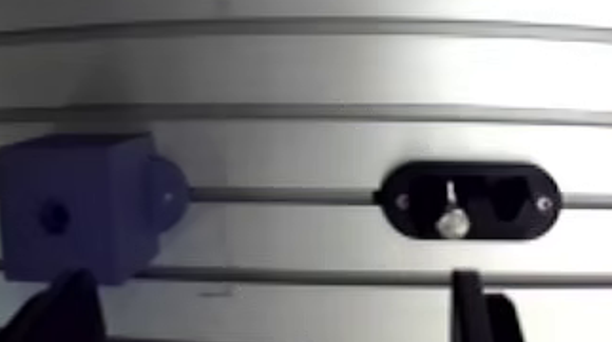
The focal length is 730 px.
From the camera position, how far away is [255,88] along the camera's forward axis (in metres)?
0.42

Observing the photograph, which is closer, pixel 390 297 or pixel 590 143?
pixel 590 143

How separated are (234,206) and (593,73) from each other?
0.745ft

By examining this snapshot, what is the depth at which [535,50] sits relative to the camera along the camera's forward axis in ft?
1.32

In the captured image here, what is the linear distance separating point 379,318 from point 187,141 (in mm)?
158

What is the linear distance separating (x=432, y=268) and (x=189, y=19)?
0.21 metres

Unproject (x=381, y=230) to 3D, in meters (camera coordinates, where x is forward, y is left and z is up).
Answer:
(0.429, -0.044, -0.035)

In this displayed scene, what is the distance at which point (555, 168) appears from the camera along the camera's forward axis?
411 millimetres

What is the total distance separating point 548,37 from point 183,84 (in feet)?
0.71

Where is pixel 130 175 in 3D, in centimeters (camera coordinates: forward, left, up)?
(39.7, 9.8, -0.2)

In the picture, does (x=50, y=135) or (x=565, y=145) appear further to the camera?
(x=50, y=135)

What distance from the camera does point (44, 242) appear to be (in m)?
0.38

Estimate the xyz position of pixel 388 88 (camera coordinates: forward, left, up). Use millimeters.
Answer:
(415, -47, 47)

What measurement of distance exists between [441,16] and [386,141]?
0.08 metres

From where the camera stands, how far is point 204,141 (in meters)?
0.43

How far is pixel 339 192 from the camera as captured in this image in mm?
436

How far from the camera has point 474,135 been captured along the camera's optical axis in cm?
41.3

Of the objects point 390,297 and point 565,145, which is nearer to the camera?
point 565,145

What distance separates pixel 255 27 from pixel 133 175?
0.11 m

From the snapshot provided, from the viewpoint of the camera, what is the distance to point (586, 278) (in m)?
0.42

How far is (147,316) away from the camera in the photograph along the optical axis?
45.7 centimetres
